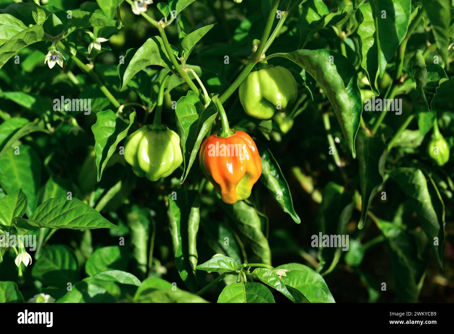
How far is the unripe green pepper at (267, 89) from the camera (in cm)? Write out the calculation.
Endpoints: (238, 92), (297, 92)
Actual span ≈ 3.5 cm
Span in the image = 297 − 238 = 59 px
Focal length ≈ 630 px
Depth = focal length × actual span ÷ span in the image = 630 × 3.5 ÷ 59 = 37.4 cm
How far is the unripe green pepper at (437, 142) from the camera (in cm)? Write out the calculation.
Endpoints: (435, 118), (442, 166)
Actual span ≈ 3.6 cm
Span in the image = √((442 − 435)² + (166 − 118)²) = 49 px
Depth = focal length × actual span ÷ span in the image = 630 × 3.6 ÷ 49 = 46.3 cm
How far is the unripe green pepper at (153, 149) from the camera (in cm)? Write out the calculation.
Endpoints: (123, 153), (182, 153)
Actual span ≈ 3.5 cm
Span in the image = 182 − 123 = 59 px
Depth = focal length × actual span ÷ span in the image = 630 × 3.5 ÷ 59 = 37.4 cm
